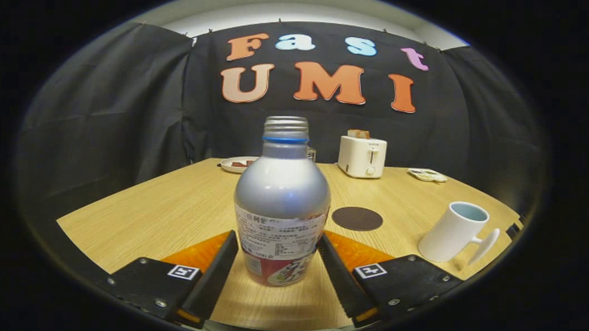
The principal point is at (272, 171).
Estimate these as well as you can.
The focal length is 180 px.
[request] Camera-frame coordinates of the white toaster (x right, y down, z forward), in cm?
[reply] (28.8, -5.6, 52.6)
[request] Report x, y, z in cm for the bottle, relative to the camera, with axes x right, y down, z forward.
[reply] (0.7, 2.2, 10.9)
